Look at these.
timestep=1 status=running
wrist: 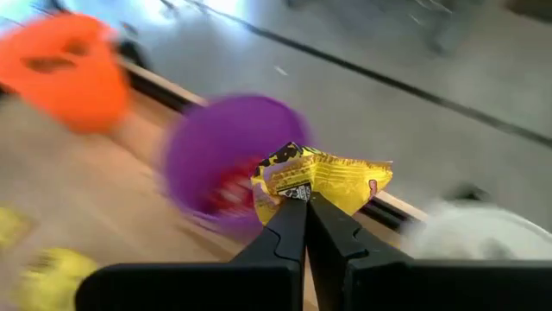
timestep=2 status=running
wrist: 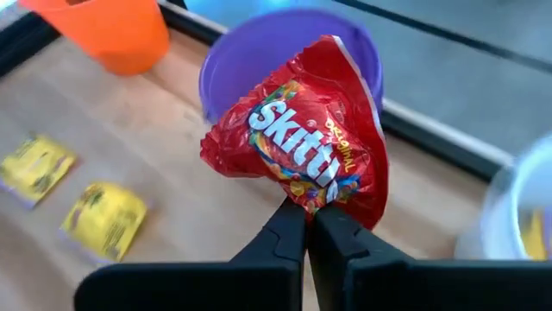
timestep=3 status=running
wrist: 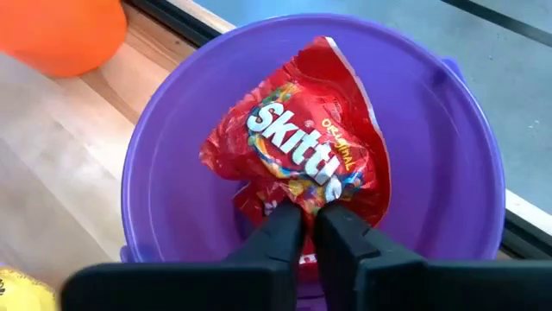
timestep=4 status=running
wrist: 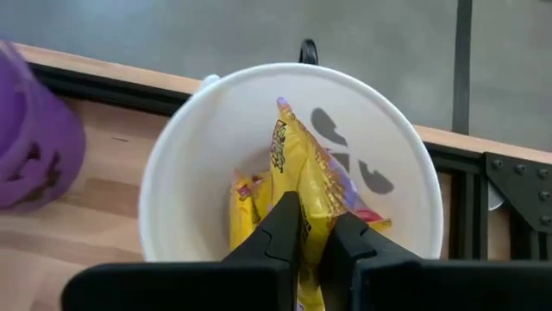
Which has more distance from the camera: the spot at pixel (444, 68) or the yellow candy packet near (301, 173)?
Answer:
The spot at pixel (444, 68)
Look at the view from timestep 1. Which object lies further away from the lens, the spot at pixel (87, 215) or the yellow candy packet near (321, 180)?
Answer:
The spot at pixel (87, 215)
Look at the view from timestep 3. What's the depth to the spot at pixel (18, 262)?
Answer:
Approx. 0.219 metres
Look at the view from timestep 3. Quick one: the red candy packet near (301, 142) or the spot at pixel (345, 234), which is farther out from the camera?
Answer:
The red candy packet near (301, 142)
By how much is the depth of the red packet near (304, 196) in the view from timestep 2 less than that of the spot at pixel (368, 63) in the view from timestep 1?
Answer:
1.733 metres
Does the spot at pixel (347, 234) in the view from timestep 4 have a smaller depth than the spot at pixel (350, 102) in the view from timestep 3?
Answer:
Yes
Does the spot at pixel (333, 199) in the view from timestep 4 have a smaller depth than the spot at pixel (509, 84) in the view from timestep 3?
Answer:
Yes
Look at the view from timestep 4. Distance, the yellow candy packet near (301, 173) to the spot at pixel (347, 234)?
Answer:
Approx. 0.032 metres
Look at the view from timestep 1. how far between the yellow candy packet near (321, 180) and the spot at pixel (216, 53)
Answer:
Approx. 1.980 metres
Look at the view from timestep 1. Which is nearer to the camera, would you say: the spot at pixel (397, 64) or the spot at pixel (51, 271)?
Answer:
The spot at pixel (51, 271)
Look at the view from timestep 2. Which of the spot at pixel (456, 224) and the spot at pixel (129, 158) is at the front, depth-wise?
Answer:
The spot at pixel (456, 224)
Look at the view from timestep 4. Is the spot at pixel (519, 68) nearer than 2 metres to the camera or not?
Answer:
Yes
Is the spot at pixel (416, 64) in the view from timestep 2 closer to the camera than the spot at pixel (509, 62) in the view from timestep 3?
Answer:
No
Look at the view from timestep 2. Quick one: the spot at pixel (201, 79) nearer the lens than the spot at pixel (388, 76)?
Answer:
Yes
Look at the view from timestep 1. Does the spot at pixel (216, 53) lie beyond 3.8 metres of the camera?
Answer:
No
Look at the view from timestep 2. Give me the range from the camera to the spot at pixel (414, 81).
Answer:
Approx. 1.399 metres
